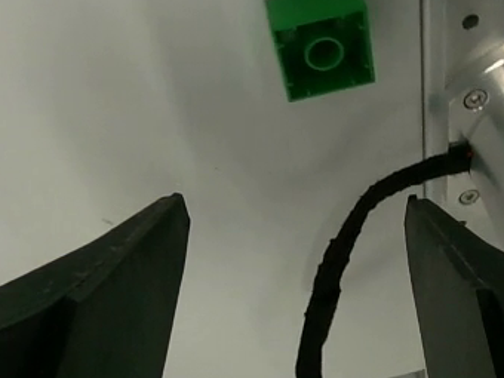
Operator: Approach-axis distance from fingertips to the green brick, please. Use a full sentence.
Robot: Depth-wise, along the approach, the green brick lies in front of the fingers by 7.1 cm.
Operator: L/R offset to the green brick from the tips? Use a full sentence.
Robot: The lateral offset of the green brick from the gripper fingertips is 0.6 cm right.
